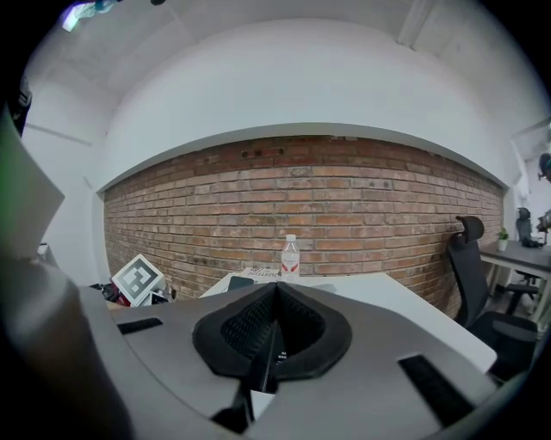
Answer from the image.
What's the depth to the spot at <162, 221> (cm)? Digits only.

74

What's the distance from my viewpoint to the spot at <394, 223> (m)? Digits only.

0.53

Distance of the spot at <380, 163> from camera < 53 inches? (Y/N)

Y

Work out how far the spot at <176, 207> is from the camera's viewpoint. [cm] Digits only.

72

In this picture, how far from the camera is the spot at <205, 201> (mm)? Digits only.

683

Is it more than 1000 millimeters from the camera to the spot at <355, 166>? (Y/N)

N

